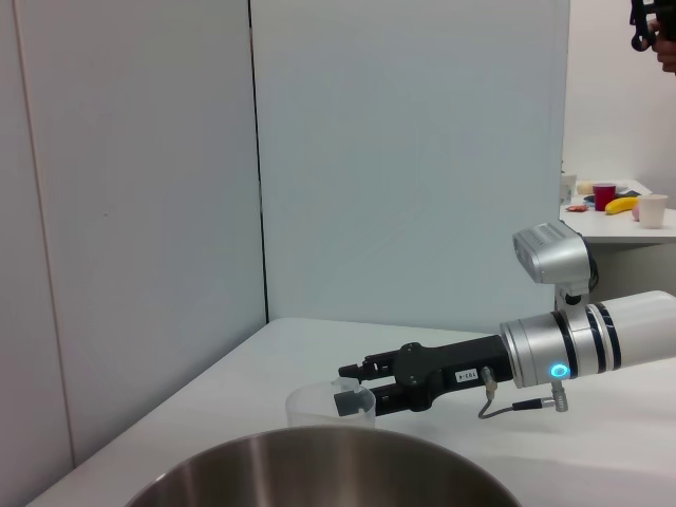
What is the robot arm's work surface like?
It is a plain white tabletop with pale panels around it.
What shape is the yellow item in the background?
It is long and slightly curved, like a banana.
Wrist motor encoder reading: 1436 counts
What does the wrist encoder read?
The wrist motor encoder reads 1436 counts.
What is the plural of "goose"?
Geese
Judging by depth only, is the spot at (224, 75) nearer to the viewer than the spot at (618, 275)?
Yes
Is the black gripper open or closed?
Open, around a clear container
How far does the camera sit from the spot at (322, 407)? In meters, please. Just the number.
0.522
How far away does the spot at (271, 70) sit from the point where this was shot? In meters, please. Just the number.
0.854
